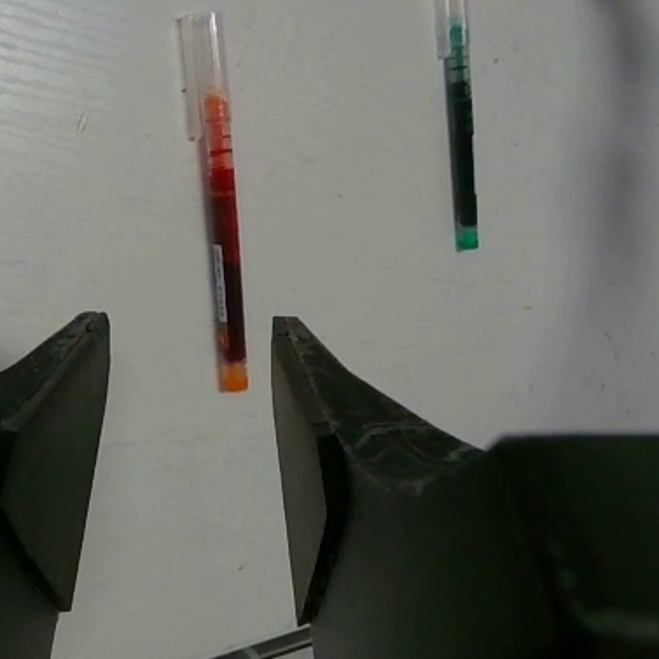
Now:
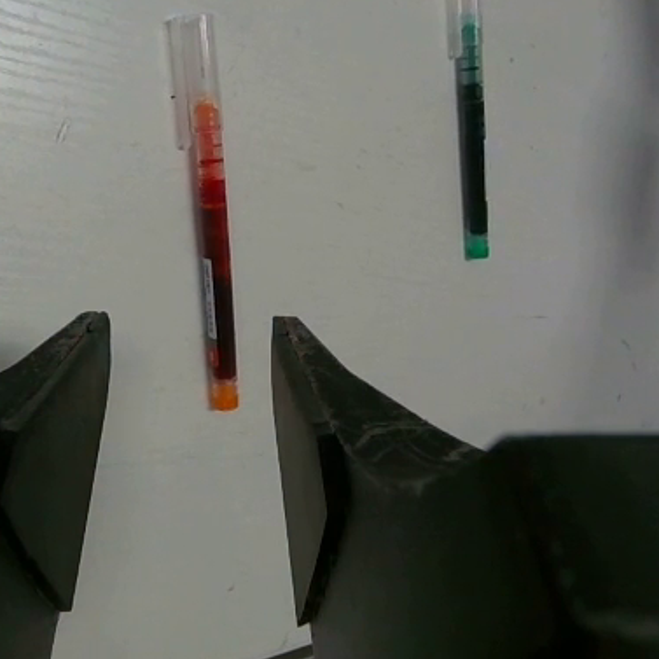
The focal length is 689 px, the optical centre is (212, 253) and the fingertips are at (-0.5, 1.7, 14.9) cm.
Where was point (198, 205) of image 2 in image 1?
[209, 193]
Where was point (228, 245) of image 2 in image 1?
[237, 232]
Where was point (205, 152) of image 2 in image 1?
[215, 143]
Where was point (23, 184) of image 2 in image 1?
[46, 171]
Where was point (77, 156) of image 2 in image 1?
[96, 145]
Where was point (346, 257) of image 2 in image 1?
[347, 246]
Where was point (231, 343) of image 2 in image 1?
[241, 326]
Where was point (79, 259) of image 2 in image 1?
[98, 245]
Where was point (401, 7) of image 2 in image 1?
[393, 9]
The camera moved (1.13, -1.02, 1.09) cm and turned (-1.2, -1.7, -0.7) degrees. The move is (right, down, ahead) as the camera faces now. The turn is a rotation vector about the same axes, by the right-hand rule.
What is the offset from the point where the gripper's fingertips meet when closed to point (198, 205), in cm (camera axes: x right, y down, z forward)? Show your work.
Same point in image 1: (209, 193)
Lens distortion: small
With the camera's turn undone = (209, 193) rotated by (1.2, 1.7, 0.7) degrees = (230, 179)
Disparity in x = 230 − 198 = 32 px
Pixels from centre = 230 − 212 = 18 px
Depth = (focal length × move right − pixels from centre × move ahead) / disparity = (689 × 1.13 − 18 × 1.09) / 32 = (778.57 − 19.62) / 32 = 758.95 / 32 = 23.7 cm
Right of the camera = (x − centre x) × depth / focal length = (198 − 212) × 23.7 / 689 = -0.5 cm
Down from the camera = (y − centre y) × depth / focal length = (205 − 253) × 23.7 / 689 = -1.7 cm
From the fingertips = (right, down, depth) − fingertips = (-0.5, -1.7, 23.7) − (-0.5, 1.7, 14.9) = (0.0, -3.4, 8.8) cm
Between the fingers? no
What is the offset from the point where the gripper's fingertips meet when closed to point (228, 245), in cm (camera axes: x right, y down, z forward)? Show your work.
Same point in image 1: (237, 232)
Lens distortion: small
With the camera's turn undone = (237, 232) rotated by (1.2, 1.7, 0.7) degrees = (258, 218)
Disparity in x = 258 − 228 = 30 px
Pixels from centre = 258 − 212 = 46 px
Depth = (focal length × move right − pixels from centre × move ahead) / disparity = (689 × 1.13 − 46 × 1.09) / 30 = (778.57 − 50.14) / 30 = 728.43 / 30 = 24.3 cm
Right of the camera = (x − centre x) × depth / focal length = (228 − 212) × 24.3 / 689 = 0.6 cm
Down from the camera = (y − centre y) × depth / focal length = (245 − 253) × 24.3 / 689 = -0.3 cm
From the fingertips = (right, down, depth) − fingertips = (0.6, -0.3, 24.3) − (-0.5, 1.7, 14.9) = (1.1, -2.0, 9.4) cm
Between the fingers? no
